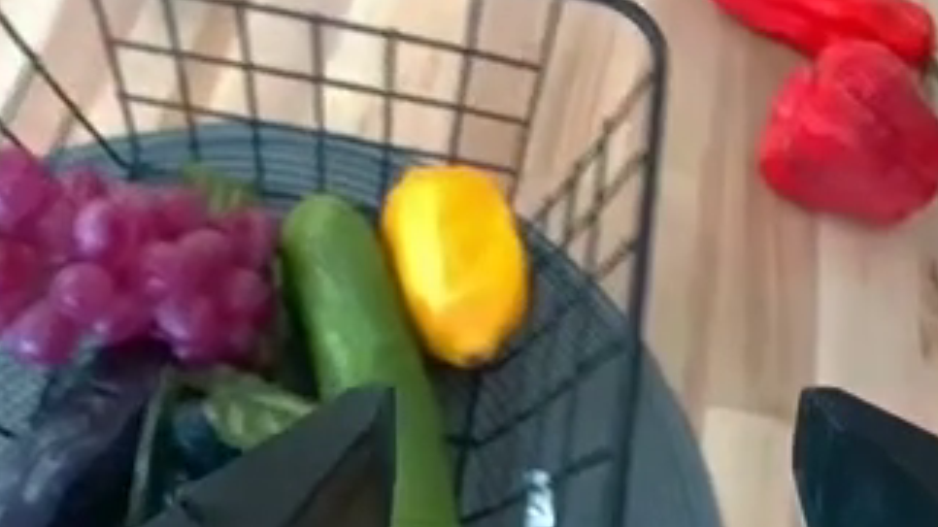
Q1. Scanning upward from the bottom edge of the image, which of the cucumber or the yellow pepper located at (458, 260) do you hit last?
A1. The yellow pepper.

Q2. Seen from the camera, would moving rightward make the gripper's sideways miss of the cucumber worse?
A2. Yes.

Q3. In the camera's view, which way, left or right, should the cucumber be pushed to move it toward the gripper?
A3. Right.

